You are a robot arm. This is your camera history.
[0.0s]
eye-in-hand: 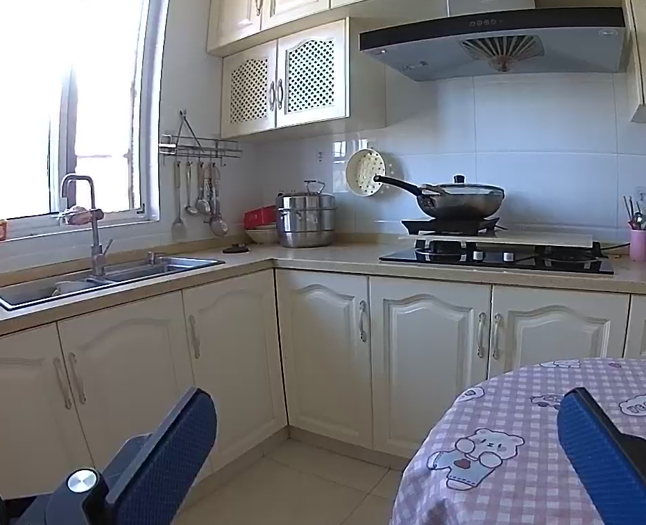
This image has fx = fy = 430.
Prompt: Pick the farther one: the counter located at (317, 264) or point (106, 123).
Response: Point (106, 123)

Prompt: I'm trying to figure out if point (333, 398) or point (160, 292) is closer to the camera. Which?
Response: Point (160, 292)

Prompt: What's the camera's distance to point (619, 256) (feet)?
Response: 4.2 ft

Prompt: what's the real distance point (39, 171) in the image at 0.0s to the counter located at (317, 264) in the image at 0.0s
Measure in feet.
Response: 4.0 ft

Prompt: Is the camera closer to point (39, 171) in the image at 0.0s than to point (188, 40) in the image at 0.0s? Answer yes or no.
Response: Yes

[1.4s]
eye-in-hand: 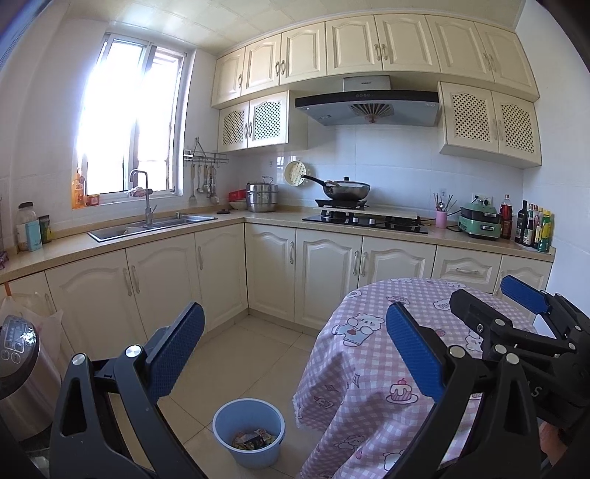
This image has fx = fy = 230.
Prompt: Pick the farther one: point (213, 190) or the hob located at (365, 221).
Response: Point (213, 190)

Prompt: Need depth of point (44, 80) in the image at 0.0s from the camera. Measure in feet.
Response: 4.6 ft

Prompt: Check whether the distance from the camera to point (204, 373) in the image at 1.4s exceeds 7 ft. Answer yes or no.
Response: No

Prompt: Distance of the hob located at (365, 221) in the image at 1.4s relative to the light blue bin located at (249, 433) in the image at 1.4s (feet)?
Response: 4.1 ft

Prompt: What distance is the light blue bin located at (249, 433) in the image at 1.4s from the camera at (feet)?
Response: 2.2 ft

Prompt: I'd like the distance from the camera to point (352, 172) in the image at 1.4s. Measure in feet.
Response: 5.6 ft

